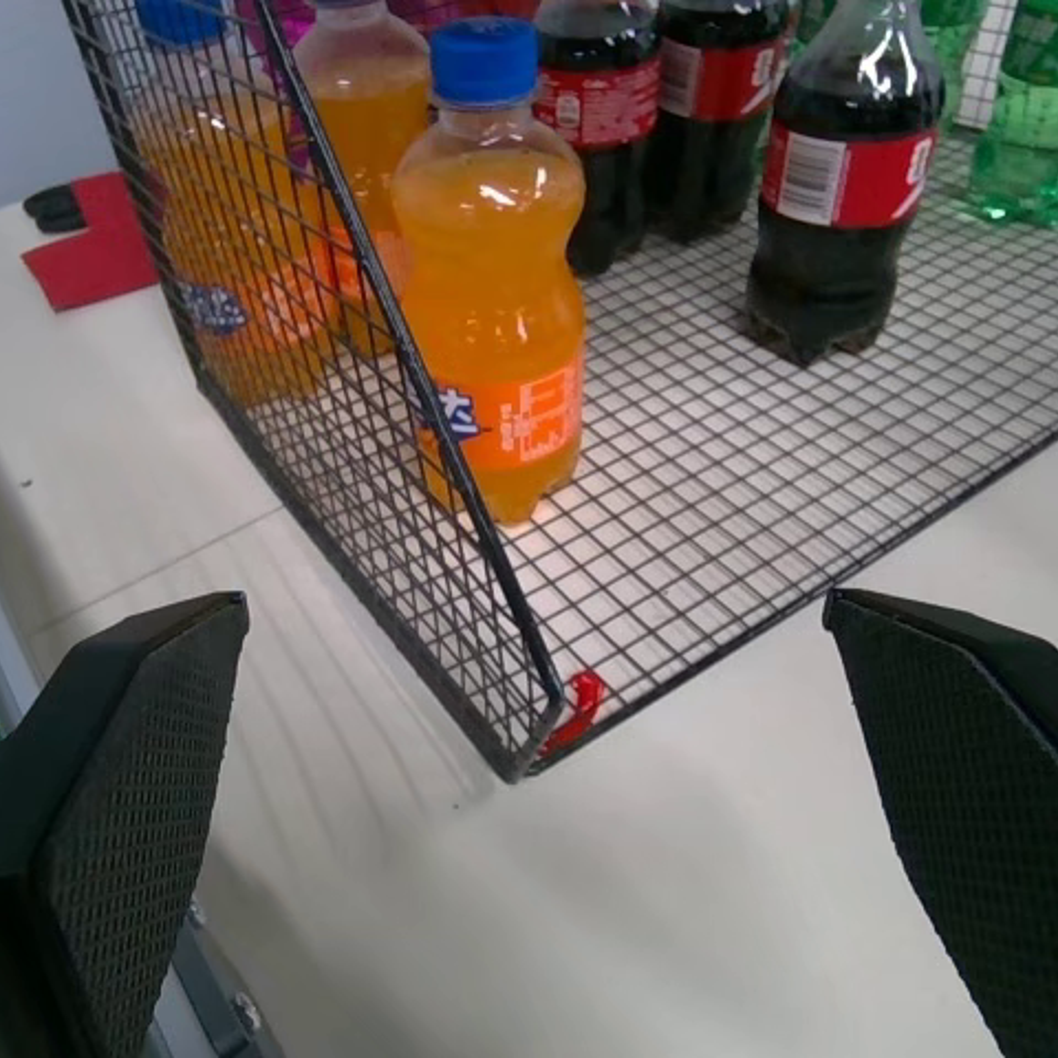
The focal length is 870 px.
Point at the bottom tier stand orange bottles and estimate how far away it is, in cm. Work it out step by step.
Pixel: (490, 276)
Edges: (404, 274), (571, 274)
Size in pixels = 571 - 404 = 167 px
Actual size ≈ 5.2 cm
Depth = focal length · actual size / size in pixels = 870 · 5.2 / 167 = 27.1 cm
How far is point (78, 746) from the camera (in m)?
0.07
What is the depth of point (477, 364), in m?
0.27
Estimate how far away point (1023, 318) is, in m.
0.39
